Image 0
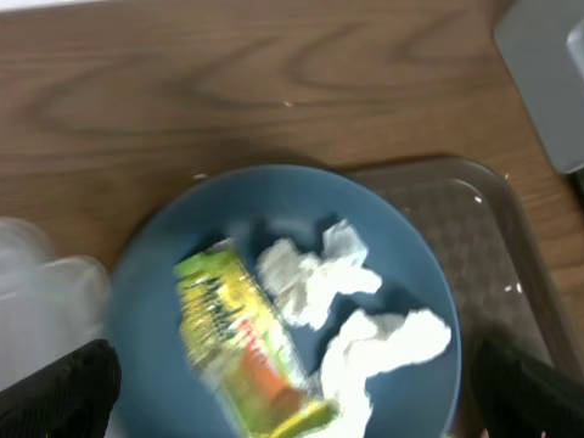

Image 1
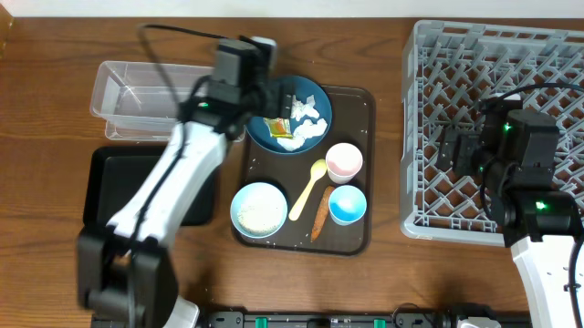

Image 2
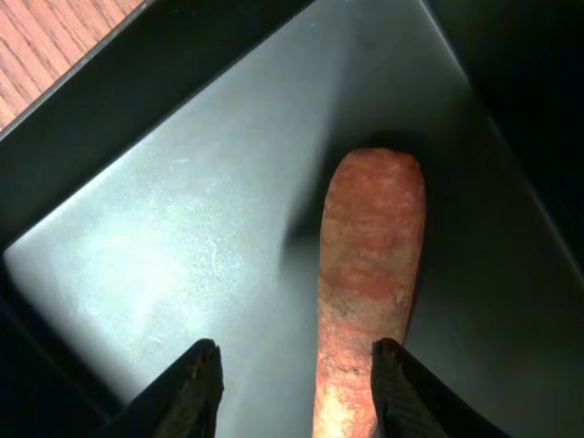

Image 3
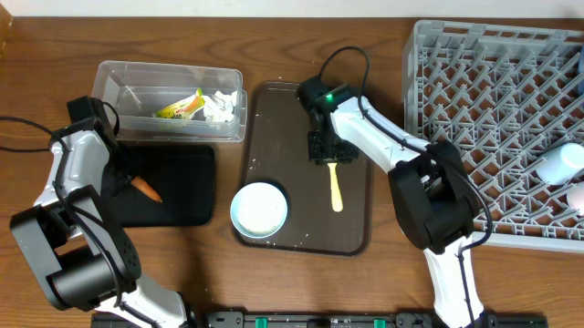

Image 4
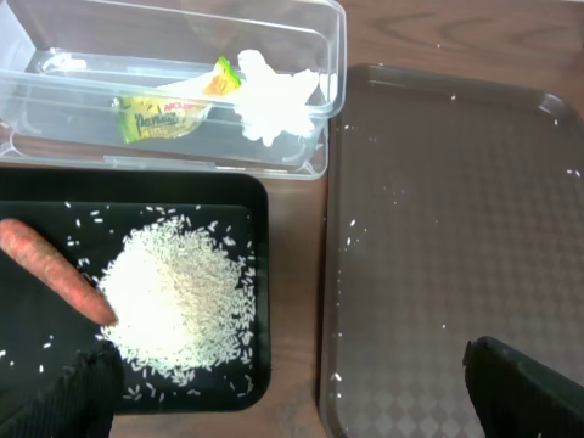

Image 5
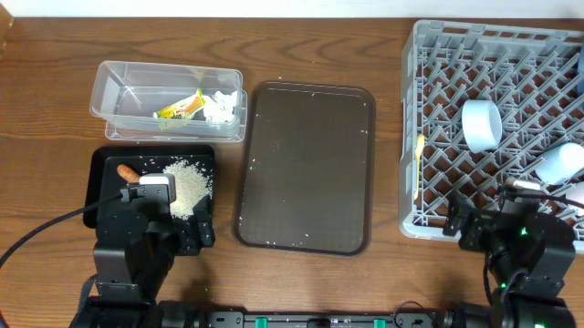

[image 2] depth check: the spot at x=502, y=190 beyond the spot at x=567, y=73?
yes

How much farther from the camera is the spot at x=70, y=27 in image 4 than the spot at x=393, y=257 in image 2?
294 mm

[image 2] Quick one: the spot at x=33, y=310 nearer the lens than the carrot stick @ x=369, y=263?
no

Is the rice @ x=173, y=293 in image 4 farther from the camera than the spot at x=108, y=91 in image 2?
yes

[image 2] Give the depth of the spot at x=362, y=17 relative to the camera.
107 mm

